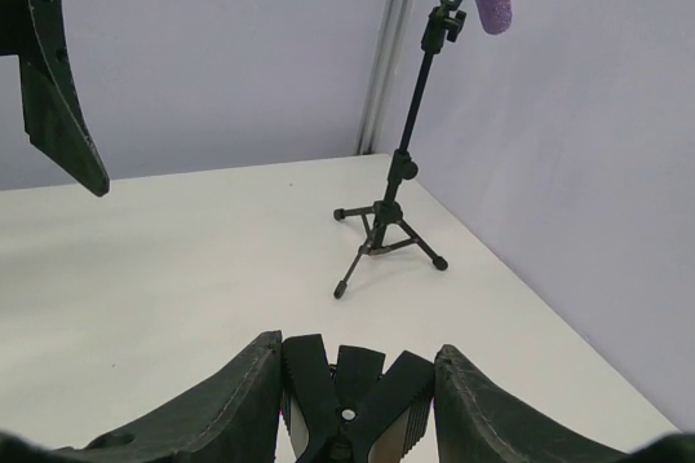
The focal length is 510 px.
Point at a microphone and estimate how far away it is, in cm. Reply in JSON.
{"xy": [492, 7], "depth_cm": 52.5}
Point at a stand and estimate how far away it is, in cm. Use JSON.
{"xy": [445, 26], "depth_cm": 49.7}
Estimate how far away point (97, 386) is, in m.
0.444
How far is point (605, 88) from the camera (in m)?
0.567
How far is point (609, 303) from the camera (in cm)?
62.7
